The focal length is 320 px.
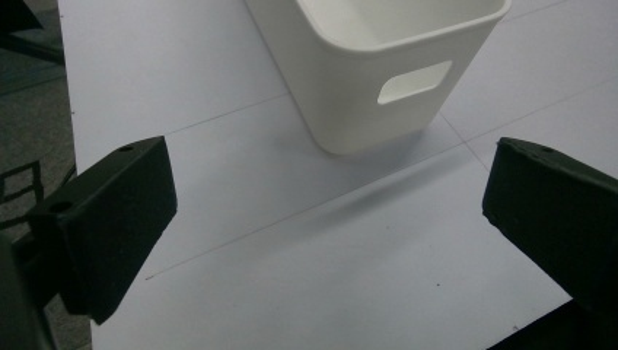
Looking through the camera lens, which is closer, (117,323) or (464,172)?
(117,323)

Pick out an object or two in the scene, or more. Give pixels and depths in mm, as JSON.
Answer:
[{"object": "bin", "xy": [378, 66], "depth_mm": 136}]

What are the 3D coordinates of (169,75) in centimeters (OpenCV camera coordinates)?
(-11.1, -8.0, 25.0)

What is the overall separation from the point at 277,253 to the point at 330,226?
3.5 centimetres

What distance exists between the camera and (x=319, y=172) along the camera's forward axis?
20.9cm

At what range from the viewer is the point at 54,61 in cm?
114.3

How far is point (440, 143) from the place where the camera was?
22.0 cm

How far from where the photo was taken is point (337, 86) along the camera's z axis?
5.89 inches

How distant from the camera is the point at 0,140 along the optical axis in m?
1.02

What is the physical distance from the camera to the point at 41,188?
0.93 m

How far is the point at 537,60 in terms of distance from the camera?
261 millimetres

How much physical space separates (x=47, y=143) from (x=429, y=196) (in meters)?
1.22

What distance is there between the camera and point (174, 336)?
0.529ft

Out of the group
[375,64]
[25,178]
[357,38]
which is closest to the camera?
[375,64]

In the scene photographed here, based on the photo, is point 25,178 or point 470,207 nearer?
point 470,207

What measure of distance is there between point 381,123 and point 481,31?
0.07m

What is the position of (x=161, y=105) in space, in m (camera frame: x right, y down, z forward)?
(-0.110, -0.052, 0.235)

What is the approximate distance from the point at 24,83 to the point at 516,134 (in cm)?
151.1
